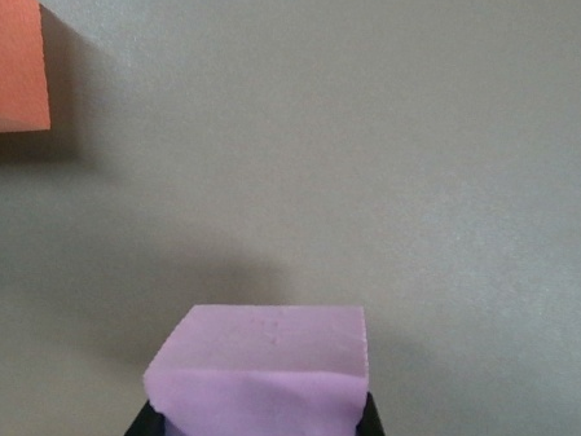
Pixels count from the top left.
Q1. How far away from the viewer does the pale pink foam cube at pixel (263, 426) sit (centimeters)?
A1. About 13.5 cm.

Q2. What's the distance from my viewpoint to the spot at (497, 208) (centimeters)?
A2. Its depth is about 25.0 cm.

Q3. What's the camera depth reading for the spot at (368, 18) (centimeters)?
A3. Somewhere near 24.2 cm.

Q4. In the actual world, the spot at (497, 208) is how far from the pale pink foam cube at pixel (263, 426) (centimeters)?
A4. roughly 17.1 cm

